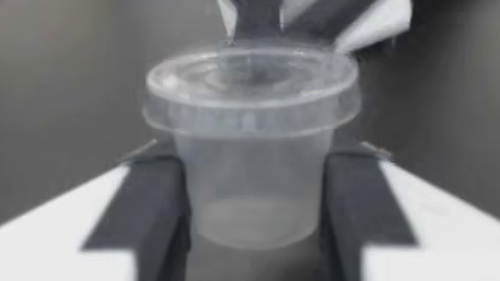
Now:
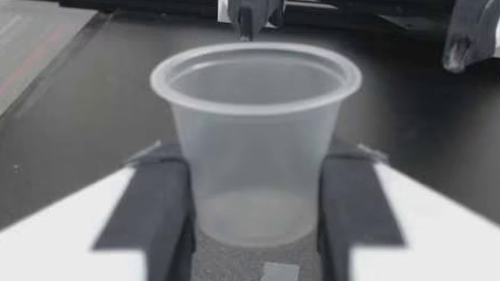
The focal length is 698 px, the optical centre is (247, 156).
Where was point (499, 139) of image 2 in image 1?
[478, 41]
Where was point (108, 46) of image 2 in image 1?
out of view
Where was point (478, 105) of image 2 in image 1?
[455, 8]
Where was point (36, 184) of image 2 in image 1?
out of view
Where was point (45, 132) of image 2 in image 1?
out of view
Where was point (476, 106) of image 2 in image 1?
[452, 9]
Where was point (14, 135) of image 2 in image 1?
out of view
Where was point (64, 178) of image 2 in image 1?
out of view
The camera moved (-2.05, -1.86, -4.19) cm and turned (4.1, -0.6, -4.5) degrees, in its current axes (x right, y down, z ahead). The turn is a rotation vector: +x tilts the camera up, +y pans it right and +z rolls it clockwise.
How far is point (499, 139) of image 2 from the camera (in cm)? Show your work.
In image 1: (478, 41)
Lens distortion: small
With the camera's turn undone = (478, 41) rotated by (-4.1, 0.6, 4.5) degrees = (491, 110)
Shift in y = 110 - 139 = -29 px
Pixels from centre = 110 - 156 = -46 px
Depth = (focal length * move down - pixels from centre * move ahead) / shift = (698 * (-1.86) - (-46) * (-4.19)) / (-29) = (-1298.28 - 192.74) / (-29) = -1491.02 / (-29) = 51.4 cm
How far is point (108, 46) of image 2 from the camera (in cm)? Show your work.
In image 1: out of view, so can't triangulate
Depth ≈ 62.7 cm
